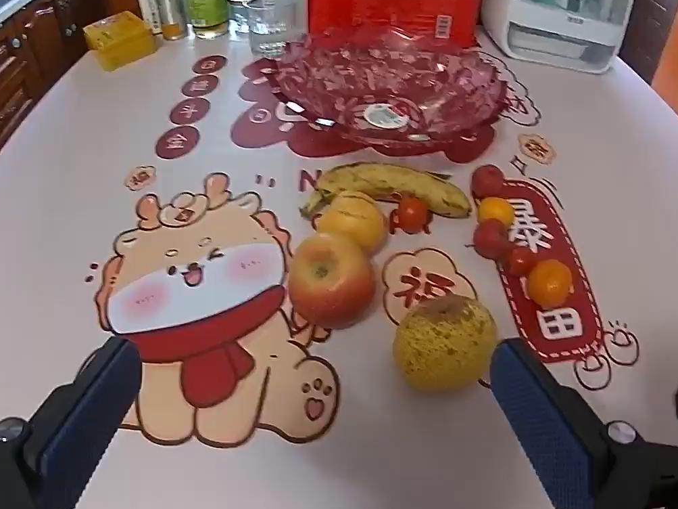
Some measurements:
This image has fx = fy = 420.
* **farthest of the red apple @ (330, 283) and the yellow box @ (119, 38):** the yellow box
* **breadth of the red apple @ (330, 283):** 2.4 inches
